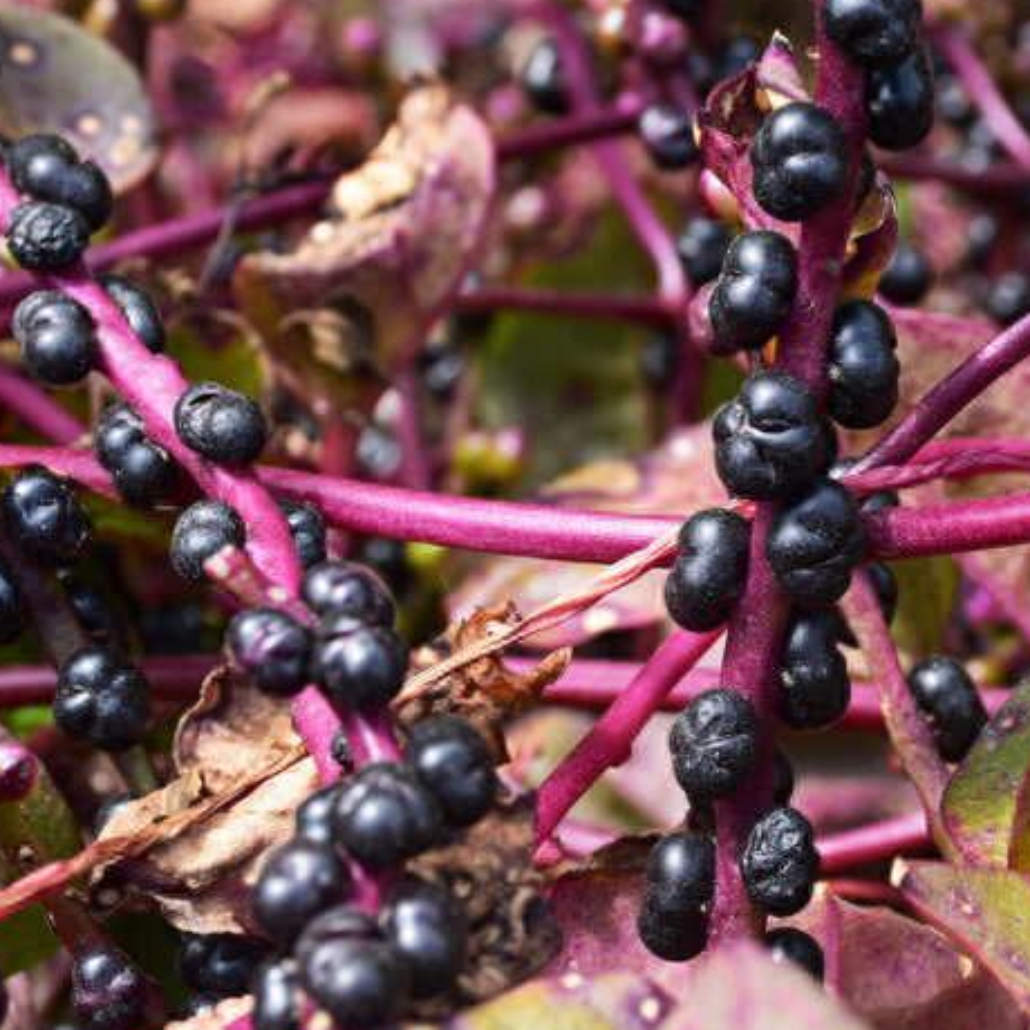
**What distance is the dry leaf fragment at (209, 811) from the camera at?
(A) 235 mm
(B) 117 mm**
A

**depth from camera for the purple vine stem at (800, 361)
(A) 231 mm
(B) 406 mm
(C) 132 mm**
A

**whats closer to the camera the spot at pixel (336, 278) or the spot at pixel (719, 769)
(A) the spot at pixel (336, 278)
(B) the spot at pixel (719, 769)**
B

